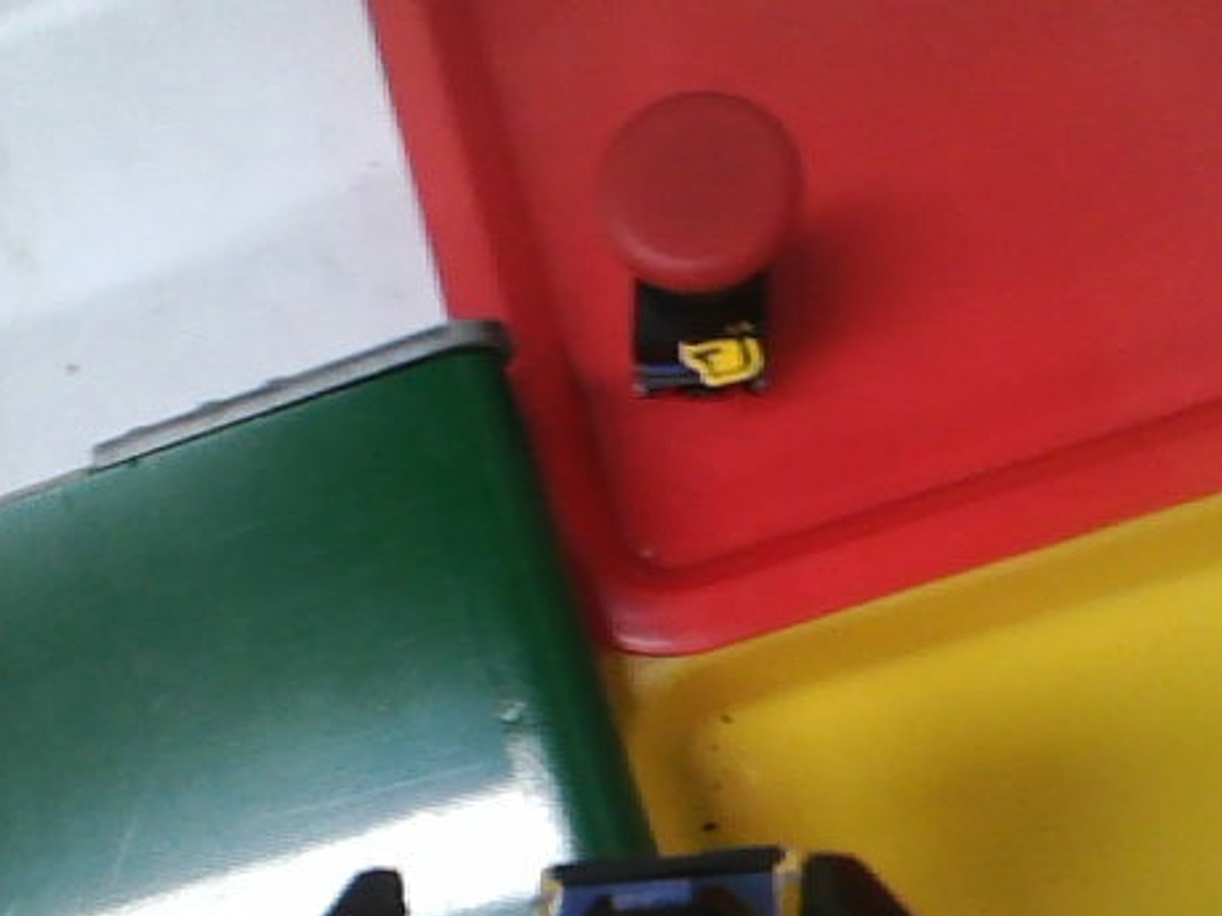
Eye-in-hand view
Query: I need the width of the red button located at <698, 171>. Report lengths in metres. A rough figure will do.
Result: 0.04 m, roughly.
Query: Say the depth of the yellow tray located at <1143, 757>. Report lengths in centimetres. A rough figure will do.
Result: That's 29 cm.
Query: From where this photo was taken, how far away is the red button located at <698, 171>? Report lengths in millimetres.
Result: The camera is 241 mm from the red button located at <698, 171>.
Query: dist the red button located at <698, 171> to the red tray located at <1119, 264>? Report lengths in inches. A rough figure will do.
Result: roughly 5 in
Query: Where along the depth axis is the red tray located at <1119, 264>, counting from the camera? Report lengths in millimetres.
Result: 306 mm or so.
